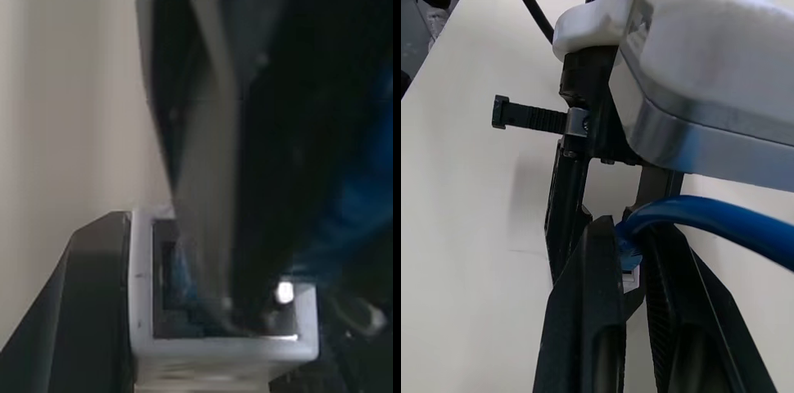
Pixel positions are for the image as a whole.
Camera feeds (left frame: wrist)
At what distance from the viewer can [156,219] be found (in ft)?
0.249

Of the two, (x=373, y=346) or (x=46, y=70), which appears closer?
(x=373, y=346)

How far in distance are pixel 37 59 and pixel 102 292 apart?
6.0 centimetres

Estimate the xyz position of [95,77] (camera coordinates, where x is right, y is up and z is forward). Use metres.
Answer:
(-0.019, 0.023, 0.114)

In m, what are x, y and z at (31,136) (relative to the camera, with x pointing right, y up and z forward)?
(-0.030, 0.011, 0.108)

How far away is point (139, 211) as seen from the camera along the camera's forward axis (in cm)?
7.6

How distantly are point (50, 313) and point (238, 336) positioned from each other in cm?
2.2

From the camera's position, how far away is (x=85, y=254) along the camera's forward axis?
7.6 centimetres

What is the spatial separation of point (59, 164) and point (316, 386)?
5.9 centimetres

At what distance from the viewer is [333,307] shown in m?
0.071

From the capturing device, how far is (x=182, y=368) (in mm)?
79

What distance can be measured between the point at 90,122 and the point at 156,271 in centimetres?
4.6

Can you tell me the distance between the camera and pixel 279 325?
0.072 m

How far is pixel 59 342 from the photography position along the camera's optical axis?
0.210 ft

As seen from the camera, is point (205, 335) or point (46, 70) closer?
point (205, 335)

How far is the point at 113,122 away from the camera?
0.365 ft

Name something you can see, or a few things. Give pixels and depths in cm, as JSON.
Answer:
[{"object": "white coupler", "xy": [221, 336], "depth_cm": 7.2}]
